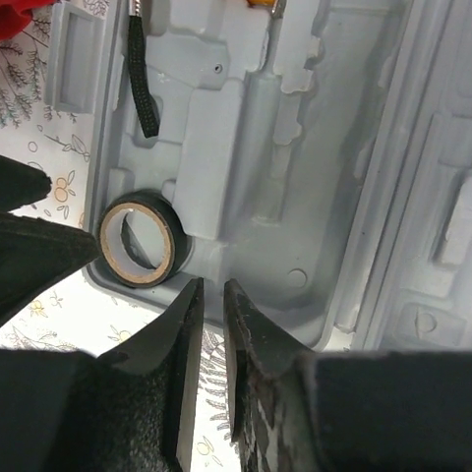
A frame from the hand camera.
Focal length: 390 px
> If one arm comes in from the left edge of the photo and another from the right, which arm is nearer to the black tape roll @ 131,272, right or left?
Left
> Moving the black tape roll the least distance sideways to touch a side border, which border, left or right, would it touch?
Left
> If the camera pans right, does the case @ 336,154 leave the frame later or earlier than whatever is at the centre right now?
Later
